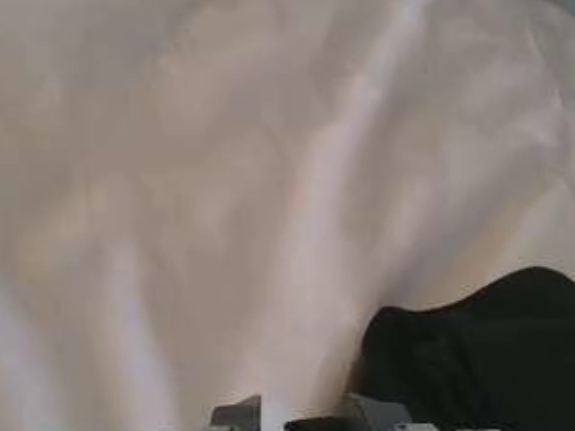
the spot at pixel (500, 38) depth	0.83 meters
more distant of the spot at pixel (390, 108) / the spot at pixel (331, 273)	the spot at pixel (390, 108)
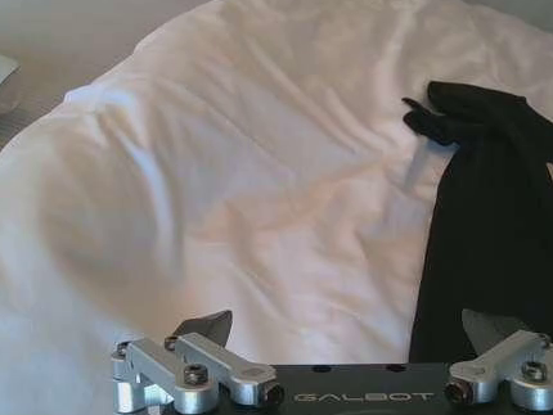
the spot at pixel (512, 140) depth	0.57 meters
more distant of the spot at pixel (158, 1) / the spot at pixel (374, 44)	the spot at pixel (158, 1)
